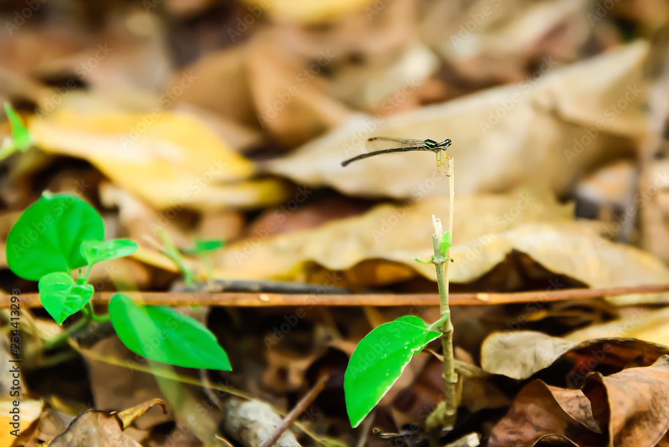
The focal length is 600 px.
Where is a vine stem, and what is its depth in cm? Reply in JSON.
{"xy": [446, 324], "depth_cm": 17.6}
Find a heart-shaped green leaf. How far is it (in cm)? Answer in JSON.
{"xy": [165, 336], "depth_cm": 18.9}
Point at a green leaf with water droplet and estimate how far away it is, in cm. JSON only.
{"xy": [381, 363], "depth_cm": 16.3}
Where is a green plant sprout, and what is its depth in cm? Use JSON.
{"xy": [406, 344], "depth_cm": 16.5}
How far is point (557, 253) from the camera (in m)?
0.238
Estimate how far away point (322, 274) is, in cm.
25.1
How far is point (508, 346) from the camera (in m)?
0.203
